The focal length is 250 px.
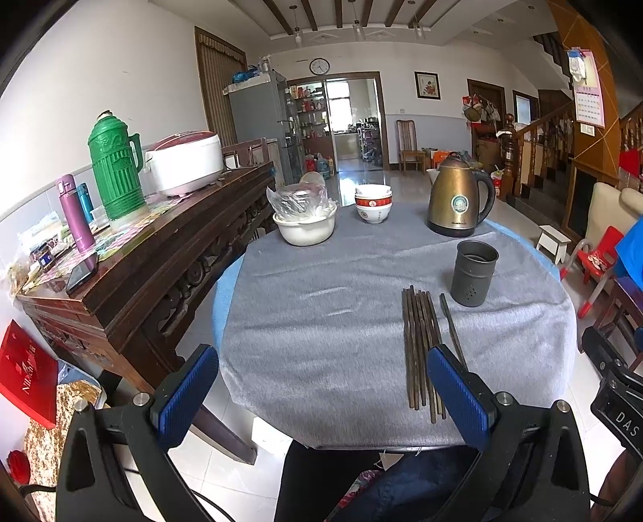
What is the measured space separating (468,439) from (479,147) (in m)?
5.352

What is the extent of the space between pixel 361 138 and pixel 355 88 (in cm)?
105.3

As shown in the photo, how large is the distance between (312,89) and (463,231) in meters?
4.620

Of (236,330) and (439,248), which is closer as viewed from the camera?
(236,330)

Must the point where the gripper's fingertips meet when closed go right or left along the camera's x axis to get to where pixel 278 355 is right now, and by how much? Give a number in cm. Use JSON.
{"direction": "left", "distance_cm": 6.0}

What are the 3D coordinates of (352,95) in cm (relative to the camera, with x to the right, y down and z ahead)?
(59.0, -340.5, 372.1)

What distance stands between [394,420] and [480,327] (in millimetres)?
193

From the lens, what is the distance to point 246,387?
295 mm

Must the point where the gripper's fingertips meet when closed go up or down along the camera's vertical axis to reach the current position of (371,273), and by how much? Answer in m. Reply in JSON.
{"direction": "up", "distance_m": 0.039}

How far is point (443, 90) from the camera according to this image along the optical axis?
3281 millimetres

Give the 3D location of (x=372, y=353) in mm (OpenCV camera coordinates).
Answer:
(69, 105, 315)

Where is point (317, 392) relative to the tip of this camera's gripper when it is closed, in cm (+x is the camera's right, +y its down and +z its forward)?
(-0.4, 10.9, 14.9)

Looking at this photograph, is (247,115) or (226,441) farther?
(247,115)

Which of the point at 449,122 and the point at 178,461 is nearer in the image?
the point at 178,461

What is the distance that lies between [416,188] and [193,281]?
3.998m

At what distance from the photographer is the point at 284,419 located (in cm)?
25.8

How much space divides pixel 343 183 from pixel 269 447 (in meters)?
4.194

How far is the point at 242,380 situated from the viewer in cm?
30.3

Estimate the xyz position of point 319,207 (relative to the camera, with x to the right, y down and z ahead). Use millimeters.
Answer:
(-4, -171, 600)

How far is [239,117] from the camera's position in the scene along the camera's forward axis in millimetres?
2525

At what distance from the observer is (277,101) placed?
2409mm

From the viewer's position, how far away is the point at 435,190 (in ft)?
1.911

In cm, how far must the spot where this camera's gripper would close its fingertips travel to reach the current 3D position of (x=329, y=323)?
25.6

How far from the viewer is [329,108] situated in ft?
12.749

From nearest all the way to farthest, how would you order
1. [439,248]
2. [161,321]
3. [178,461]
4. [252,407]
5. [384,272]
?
1. [252,407]
2. [161,321]
3. [384,272]
4. [439,248]
5. [178,461]

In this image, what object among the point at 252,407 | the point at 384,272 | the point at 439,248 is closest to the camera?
the point at 252,407

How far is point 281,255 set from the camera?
61.9 centimetres
